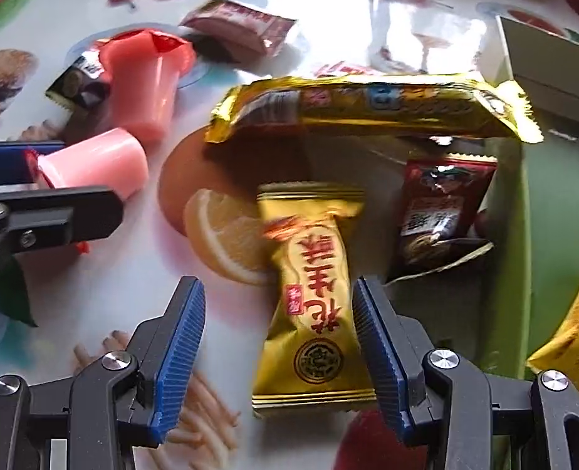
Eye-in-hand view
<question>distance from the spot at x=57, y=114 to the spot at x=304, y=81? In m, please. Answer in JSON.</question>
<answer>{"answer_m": 0.143}</answer>
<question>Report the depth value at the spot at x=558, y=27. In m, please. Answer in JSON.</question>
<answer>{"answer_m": 0.219}</answer>
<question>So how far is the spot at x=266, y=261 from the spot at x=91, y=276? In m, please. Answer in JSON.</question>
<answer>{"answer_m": 0.071}</answer>
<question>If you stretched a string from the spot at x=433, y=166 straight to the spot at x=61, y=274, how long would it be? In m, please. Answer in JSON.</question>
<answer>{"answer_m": 0.153}</answer>
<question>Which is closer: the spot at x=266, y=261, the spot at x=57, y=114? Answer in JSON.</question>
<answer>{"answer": "spot at x=266, y=261"}</answer>
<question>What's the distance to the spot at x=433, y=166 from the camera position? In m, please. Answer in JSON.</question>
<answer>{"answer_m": 0.132}</answer>
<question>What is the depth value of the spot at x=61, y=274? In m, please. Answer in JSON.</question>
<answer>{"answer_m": 0.141}</answer>
